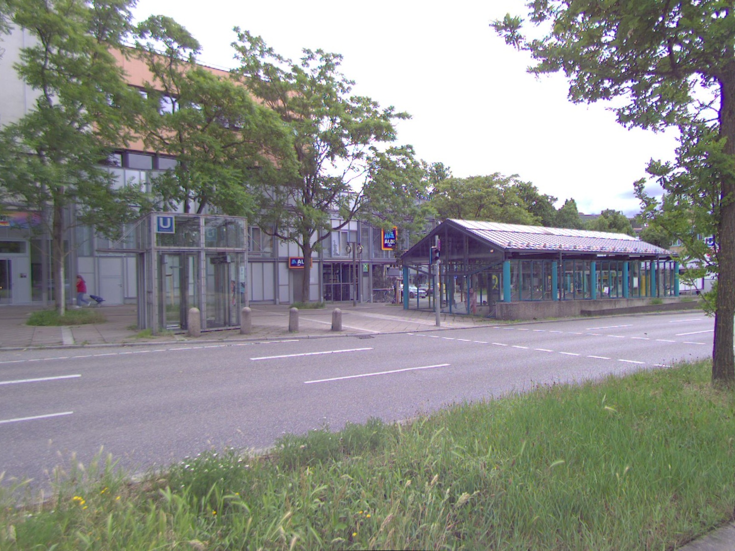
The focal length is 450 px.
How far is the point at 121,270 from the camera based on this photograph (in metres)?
25.7

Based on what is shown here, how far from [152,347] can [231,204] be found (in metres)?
7.83

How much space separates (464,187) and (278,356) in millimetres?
28402

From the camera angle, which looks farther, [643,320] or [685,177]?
[643,320]

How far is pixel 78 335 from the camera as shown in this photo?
12.6 meters

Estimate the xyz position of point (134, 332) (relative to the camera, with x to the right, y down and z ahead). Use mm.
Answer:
(-6487, 1517, 12931)

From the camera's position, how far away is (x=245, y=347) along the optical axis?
10930 millimetres

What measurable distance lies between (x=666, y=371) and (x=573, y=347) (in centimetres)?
385

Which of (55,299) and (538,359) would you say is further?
(55,299)

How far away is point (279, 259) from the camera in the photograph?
101ft

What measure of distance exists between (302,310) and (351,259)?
293 inches

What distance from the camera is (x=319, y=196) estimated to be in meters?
27.1

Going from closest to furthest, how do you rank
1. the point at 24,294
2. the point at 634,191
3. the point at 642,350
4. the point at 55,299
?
the point at 634,191 → the point at 642,350 → the point at 55,299 → the point at 24,294

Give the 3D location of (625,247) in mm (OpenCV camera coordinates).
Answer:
(15127, -1560, 25763)

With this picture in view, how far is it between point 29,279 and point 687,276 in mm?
27887

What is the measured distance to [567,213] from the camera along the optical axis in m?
69.8

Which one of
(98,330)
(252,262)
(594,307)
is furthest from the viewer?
(252,262)

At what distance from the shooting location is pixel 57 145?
15.4m

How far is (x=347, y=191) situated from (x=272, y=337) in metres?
17.5

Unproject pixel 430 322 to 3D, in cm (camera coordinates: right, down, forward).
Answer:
(239, 171, 1695)

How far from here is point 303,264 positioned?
26823 mm

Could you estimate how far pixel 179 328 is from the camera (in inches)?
541

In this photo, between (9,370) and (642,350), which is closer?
(9,370)
